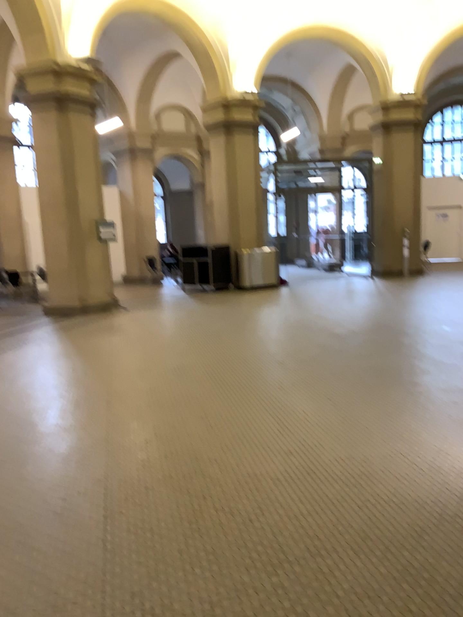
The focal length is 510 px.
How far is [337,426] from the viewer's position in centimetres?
386

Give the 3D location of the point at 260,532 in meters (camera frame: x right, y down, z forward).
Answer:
(0.14, 1.13, 2.57)

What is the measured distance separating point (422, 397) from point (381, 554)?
2225 millimetres

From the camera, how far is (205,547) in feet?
8.13

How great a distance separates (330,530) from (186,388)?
8.42ft

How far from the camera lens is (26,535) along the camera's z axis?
2654 millimetres

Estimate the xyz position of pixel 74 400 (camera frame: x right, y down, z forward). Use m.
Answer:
(-1.44, 0.86, 4.71)

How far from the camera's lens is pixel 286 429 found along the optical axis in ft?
12.7

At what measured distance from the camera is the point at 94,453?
11.8ft

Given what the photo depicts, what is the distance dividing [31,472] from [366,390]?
9.26ft

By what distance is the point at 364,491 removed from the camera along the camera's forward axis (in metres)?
2.91

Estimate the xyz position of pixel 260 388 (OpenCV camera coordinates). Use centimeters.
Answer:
(26, 77, 484)

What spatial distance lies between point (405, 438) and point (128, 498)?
6.29 feet

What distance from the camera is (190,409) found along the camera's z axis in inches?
172

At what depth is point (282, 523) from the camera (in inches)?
104

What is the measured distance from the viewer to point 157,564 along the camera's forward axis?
237cm

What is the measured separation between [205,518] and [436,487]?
4.34 ft
